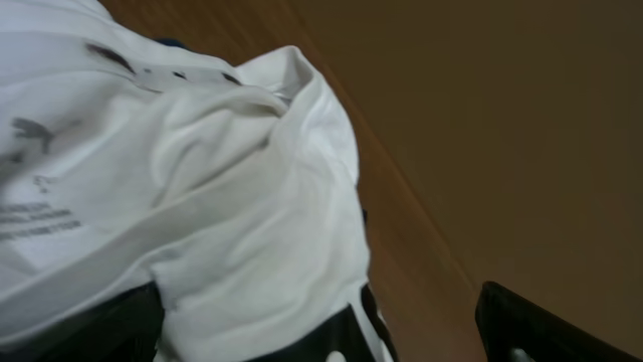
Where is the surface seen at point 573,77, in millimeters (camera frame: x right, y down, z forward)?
(271, -112, 349)

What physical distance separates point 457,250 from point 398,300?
0.218 metres

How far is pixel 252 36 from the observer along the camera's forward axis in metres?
0.345

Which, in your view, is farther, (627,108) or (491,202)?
(491,202)

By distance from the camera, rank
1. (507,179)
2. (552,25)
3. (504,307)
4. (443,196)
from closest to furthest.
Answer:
1. (504,307)
2. (552,25)
3. (507,179)
4. (443,196)

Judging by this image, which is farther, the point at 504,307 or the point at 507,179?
the point at 507,179

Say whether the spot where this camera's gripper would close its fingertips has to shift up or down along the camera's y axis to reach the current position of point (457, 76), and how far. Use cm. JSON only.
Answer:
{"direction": "up", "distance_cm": 16.0}

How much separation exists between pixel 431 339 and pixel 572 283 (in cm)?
27.6

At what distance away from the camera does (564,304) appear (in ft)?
1.886

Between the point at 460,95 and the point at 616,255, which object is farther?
the point at 616,255

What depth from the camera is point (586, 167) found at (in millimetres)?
405

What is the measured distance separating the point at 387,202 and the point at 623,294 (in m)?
0.416

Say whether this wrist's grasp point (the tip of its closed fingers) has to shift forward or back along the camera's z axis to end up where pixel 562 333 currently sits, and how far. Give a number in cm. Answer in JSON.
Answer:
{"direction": "back", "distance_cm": 3.1}

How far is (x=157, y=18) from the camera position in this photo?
26.7cm

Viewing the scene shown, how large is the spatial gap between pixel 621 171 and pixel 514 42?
0.213 meters

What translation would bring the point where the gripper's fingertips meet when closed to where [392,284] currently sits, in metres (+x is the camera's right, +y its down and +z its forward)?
(0.091, 0.098, 0.325)

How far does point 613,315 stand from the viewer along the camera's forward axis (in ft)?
1.802

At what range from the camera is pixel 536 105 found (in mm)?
380

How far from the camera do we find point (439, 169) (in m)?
0.485

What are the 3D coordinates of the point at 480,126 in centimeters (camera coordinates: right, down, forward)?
(20.5, -7.2, 42.0)

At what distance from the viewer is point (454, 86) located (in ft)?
1.314

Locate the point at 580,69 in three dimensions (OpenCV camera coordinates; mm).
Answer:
(274, -119, 342)

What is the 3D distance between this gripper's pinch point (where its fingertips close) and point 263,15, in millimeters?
357

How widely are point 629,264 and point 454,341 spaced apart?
277 mm

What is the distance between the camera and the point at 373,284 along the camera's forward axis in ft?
1.274

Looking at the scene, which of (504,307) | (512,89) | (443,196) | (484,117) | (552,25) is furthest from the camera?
(443,196)

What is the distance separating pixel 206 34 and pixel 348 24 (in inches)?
7.03
